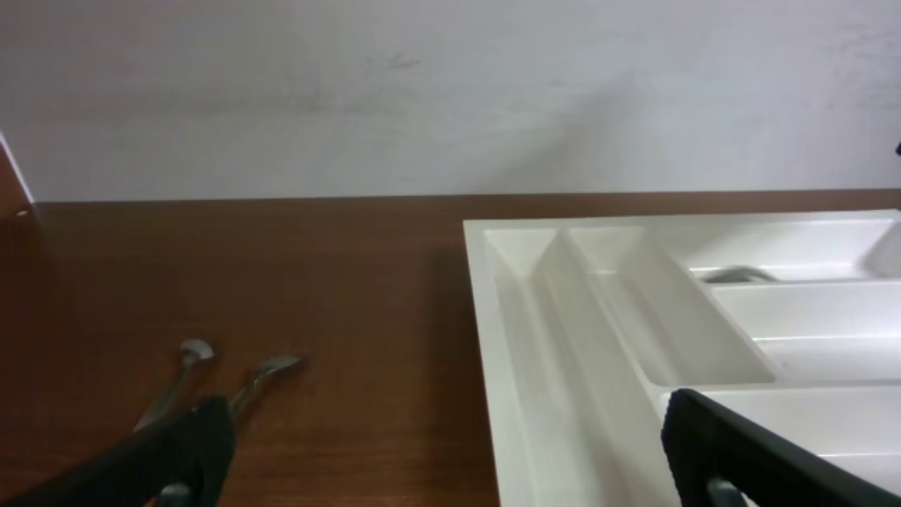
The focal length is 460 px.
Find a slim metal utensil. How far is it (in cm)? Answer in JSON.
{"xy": [199, 352], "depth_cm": 35.1}
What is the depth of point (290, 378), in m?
0.335
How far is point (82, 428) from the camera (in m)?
0.297
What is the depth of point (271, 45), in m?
0.531
